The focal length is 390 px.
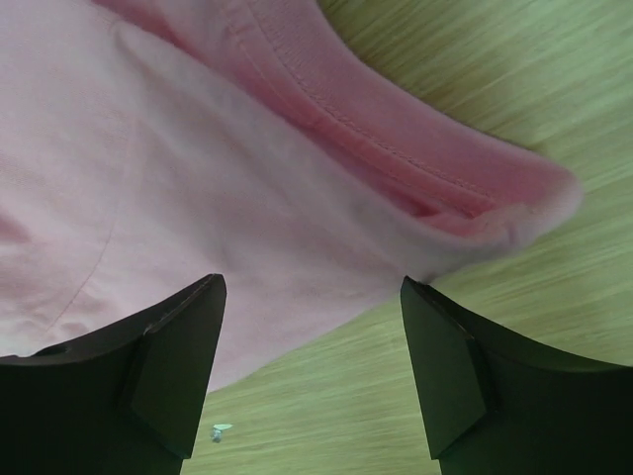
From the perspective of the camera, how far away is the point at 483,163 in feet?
0.37

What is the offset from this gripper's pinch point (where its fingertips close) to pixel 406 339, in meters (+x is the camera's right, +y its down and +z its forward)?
(0.041, 0.027, 0.020)

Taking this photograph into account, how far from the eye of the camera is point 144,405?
0.08 meters

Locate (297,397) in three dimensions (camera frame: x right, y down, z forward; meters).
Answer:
(-0.012, 0.090, 0.216)

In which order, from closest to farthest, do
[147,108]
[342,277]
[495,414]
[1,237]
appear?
1. [495,414]
2. [147,108]
3. [342,277]
4. [1,237]

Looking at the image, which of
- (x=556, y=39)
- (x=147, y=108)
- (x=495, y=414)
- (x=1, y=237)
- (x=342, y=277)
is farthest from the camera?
(x=1, y=237)

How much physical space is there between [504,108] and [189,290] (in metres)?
0.11

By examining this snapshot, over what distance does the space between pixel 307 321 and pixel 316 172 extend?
74 mm

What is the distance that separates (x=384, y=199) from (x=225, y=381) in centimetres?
14.3

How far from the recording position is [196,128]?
4.79 inches

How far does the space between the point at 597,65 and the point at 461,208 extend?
0.05m

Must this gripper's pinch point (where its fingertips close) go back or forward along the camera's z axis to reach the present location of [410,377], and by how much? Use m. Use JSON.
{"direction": "forward", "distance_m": 0.035}

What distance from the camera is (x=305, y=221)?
137 millimetres

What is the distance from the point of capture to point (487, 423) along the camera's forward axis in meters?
0.08

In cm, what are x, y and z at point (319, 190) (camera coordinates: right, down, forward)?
(0.1, -1.5, 12.5)

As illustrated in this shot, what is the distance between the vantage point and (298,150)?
4.65 inches

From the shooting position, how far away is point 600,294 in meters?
0.14

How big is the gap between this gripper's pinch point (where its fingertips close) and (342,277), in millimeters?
13

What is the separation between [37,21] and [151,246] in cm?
8.3

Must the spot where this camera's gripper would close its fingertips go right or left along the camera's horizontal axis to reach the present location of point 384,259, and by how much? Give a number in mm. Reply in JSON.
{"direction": "right", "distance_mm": 27}

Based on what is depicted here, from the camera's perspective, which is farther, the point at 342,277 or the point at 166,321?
the point at 342,277

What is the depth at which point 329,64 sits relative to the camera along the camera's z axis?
0.11 metres

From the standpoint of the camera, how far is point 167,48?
0.355 ft

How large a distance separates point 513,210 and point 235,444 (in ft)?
0.81

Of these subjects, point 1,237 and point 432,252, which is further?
point 1,237

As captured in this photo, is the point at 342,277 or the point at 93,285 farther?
the point at 93,285

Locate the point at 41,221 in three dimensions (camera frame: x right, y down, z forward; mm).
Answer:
(-118, -7, 163)
